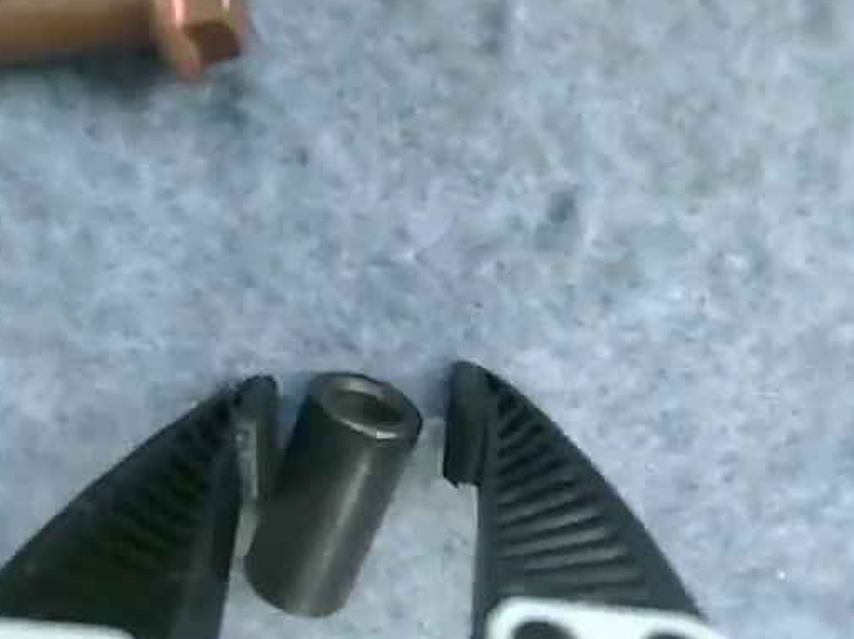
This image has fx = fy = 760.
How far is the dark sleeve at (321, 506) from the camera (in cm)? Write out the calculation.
Real size ≈ 3.5 cm
Opposite edges: (278, 606), (376, 380)
Apparent size = √((376 − 278)² + (606 − 380)²) = 246 px
Depth = focal length × real size / apparent size = 760 × 3.5 / 246 = 10.8 cm
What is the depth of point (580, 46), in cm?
10.5
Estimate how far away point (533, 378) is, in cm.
12.0
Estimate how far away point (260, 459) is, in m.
0.11
